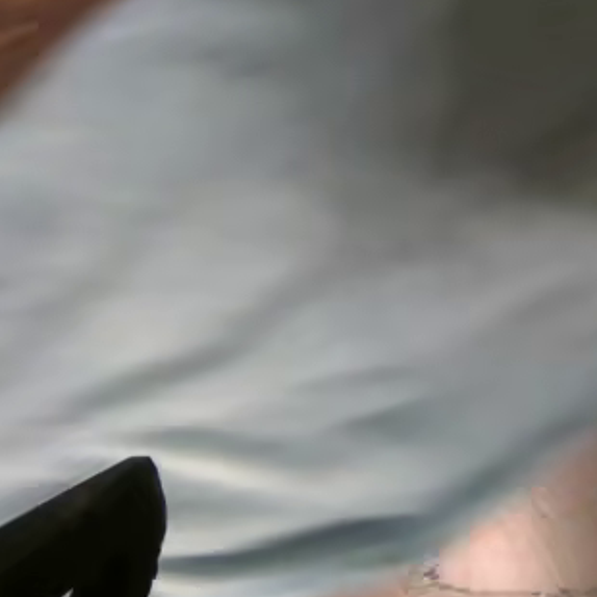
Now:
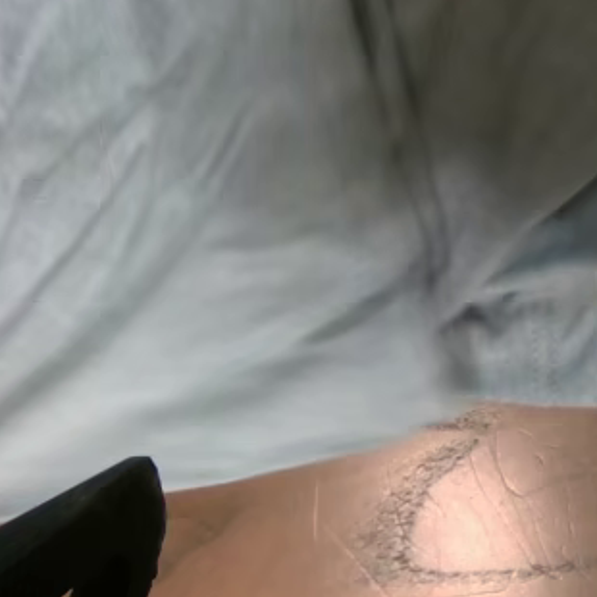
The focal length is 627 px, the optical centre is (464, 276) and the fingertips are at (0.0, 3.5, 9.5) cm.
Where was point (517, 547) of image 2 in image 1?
[545, 570]
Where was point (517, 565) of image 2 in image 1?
[544, 587]
